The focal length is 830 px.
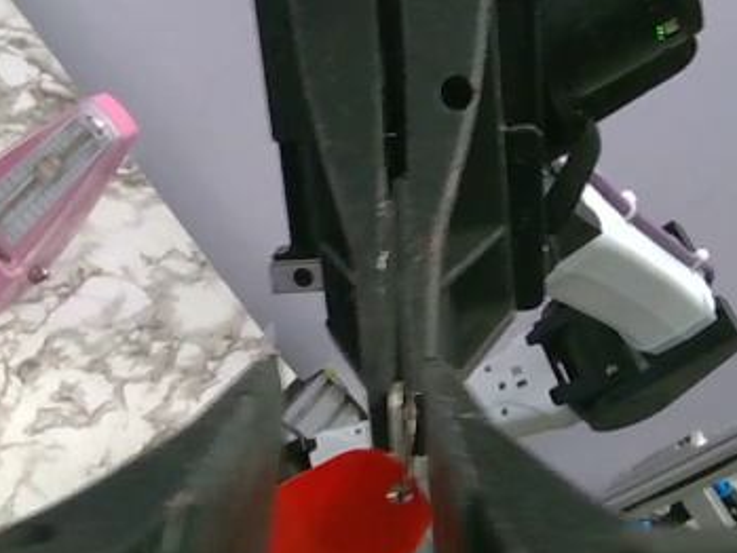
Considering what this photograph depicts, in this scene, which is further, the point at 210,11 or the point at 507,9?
the point at 210,11

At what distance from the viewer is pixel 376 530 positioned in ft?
0.467

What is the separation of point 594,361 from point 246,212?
1.647ft

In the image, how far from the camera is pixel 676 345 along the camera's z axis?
517mm

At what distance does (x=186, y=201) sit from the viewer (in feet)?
3.141

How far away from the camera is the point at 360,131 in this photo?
0.188m

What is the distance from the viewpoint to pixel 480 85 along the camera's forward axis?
0.621ft

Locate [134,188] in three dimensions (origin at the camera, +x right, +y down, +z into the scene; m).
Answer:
(-0.253, -0.095, 0.899)

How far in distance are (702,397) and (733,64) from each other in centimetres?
33.5

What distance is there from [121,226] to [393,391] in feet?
2.433

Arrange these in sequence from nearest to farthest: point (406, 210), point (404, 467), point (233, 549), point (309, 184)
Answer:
point (233, 549) → point (404, 467) → point (406, 210) → point (309, 184)

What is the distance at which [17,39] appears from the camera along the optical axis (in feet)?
2.906

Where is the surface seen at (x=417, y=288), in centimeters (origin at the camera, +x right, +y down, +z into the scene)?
(1.0, 0.2, 16.7)

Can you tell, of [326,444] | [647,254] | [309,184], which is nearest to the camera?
[309,184]

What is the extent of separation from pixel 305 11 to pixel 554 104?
12.5cm

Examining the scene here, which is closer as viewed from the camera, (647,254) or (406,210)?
(406,210)

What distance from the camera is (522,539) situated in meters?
0.072

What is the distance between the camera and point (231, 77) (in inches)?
35.47

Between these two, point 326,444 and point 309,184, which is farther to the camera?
point 326,444

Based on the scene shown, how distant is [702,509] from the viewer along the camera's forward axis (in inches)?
33.57

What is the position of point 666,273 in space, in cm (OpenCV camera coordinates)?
(16.5, -0.2, 45.3)

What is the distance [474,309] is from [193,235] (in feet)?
2.584

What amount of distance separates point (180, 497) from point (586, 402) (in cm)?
49.8
